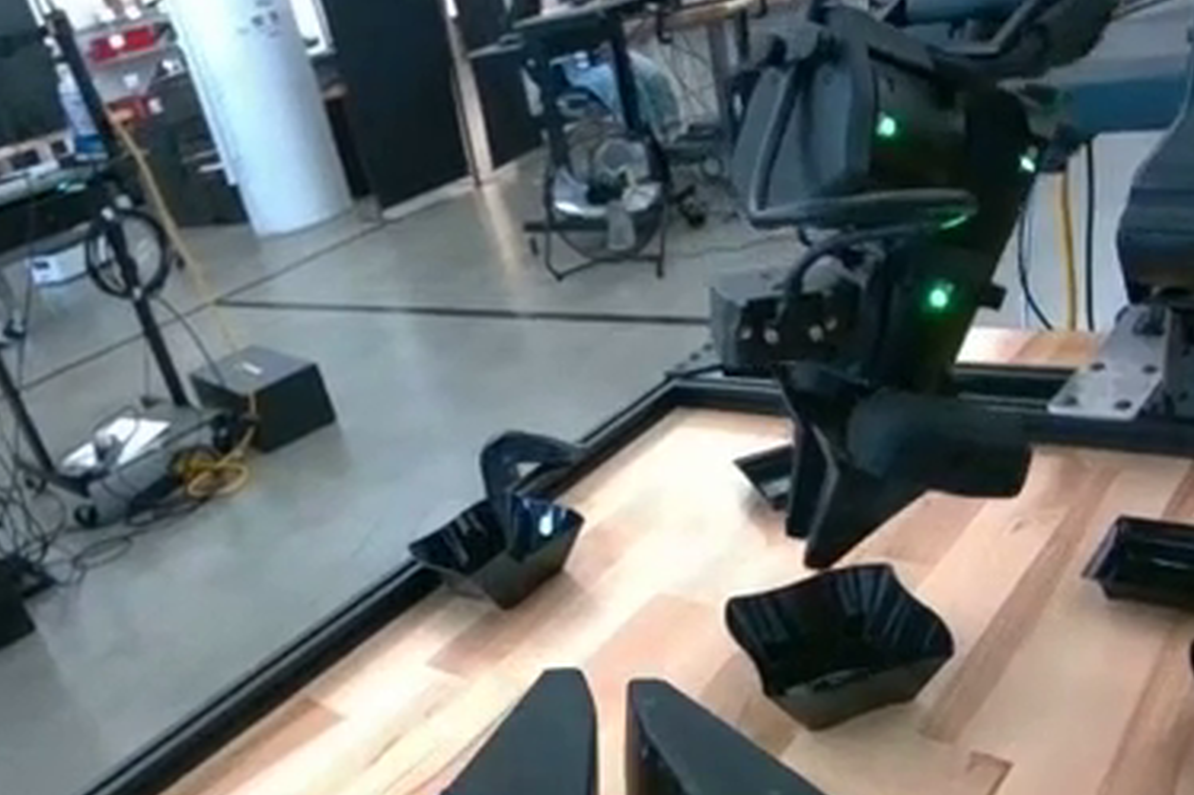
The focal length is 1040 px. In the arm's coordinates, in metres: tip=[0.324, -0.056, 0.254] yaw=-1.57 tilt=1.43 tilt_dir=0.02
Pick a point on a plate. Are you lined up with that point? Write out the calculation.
Plate: pixel (838, 640)
Going straight down, the gripper lands: below the picture
Error right in the picture ~ 0.112 m
Error up in the picture ~ 0.328 m
Picture right, in the arm's axes = (cos(yaw), sin(yaw)) = (cos(-1.57), sin(-1.57)) = (0.001, -1.000)
Picture up, in the arm's axes = (-sin(yaw), cos(yaw)) = (1.000, 0.001)
Move = error right * picture right + error up * picture up = 0.112 * (0.001, -1.000) + 0.328 * (1.000, 0.001) = (0.328, -0.112) m
Target = tip + move = (0.324, -0.056) + (0.328, -0.112) = (0.652, -0.168) m
Length of the move = sqrt(0.328**2 + (-0.112)**2) = 0.347 m
Lined up (within 0.02 m)? 0.347 >= 0.02, so no
